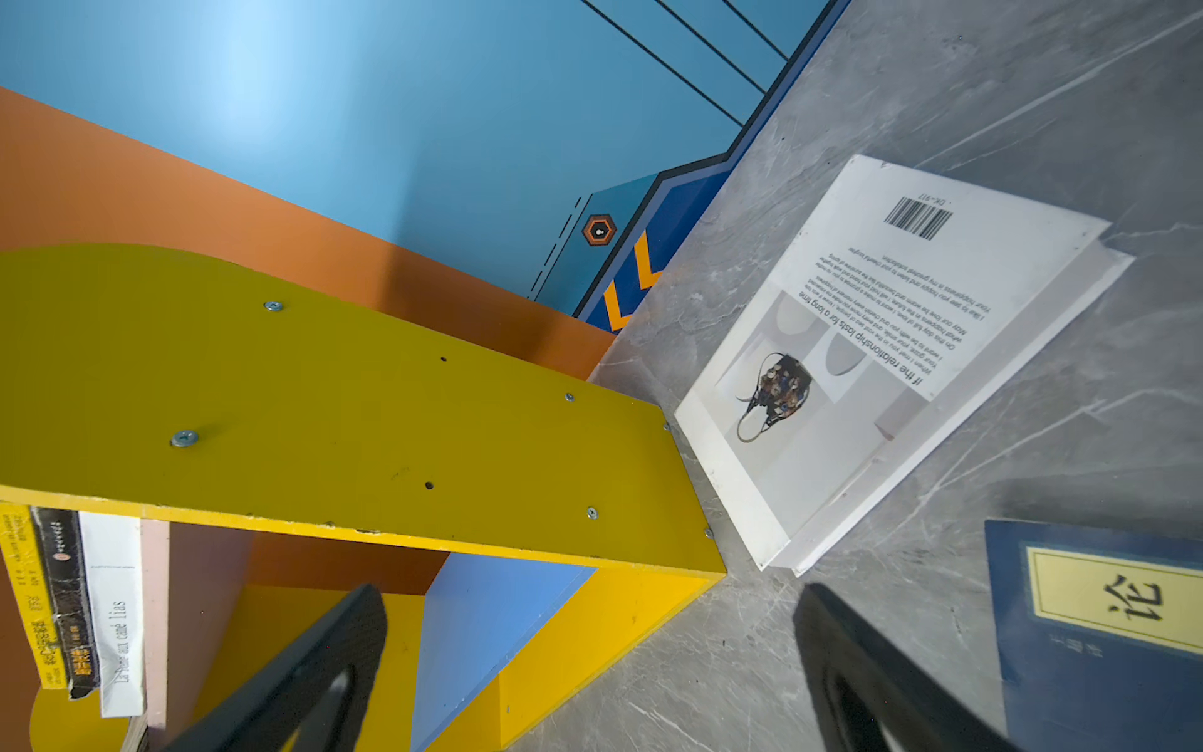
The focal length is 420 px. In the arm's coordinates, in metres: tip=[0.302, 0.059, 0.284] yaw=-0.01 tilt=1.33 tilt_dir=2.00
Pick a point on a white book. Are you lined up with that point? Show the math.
White book: at (110, 534)
Spot straight below the gripper: (1039, 641)
Gap right in the image ≈ -0.226 m
Gap up in the image ≈ 0.047 m
Image right, in the arm's axes = (cos(yaw), sin(yaw)) = (cos(-0.01), sin(-0.01)) = (1.000, -0.010)
Image up, in the arm's axes = (-sin(yaw), cos(yaw)) = (0.010, 1.000)
Move = gap right × image right + gap up × image up = -0.226 × (1.000, -0.010) + 0.047 × (0.010, 1.000) = (-0.226, 0.049) m
New position = tip + move = (0.302, 0.059) + (-0.226, 0.049) = (0.076, 0.108) m
Length of the move = √((-0.226)² + 0.049²) = 0.231 m
Lined up (within 0.02 m)? 0.231 ≥ 0.02, so no
